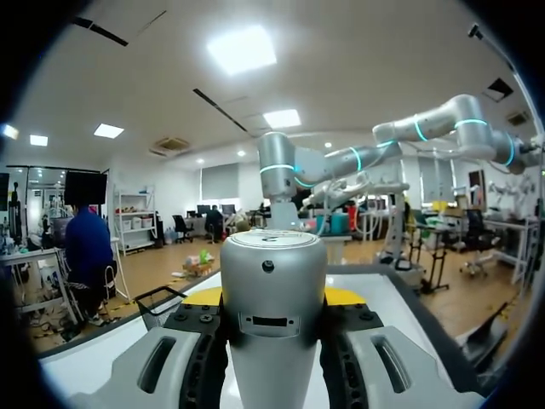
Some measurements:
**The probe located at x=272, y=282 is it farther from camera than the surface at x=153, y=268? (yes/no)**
no

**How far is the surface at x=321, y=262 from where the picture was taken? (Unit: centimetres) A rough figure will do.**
I'd say 8 centimetres.

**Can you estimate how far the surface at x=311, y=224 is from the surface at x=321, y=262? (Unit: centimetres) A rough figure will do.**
About 176 centimetres apart.

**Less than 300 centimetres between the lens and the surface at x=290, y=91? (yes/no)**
yes

